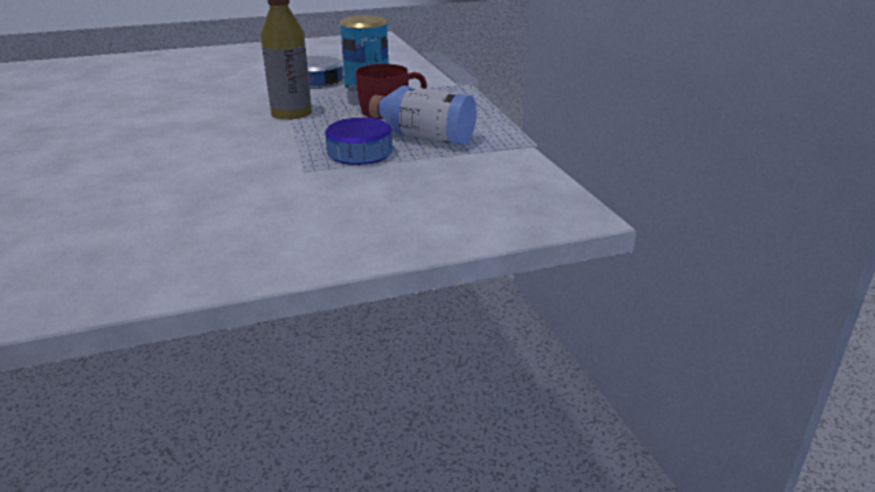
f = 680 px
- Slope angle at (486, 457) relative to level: 0°
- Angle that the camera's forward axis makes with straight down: 60°
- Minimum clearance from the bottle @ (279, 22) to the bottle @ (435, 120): 11.8 centimeters
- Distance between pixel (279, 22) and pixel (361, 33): 15.0 centimeters
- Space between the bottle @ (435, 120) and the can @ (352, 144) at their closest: 1.5 centimeters
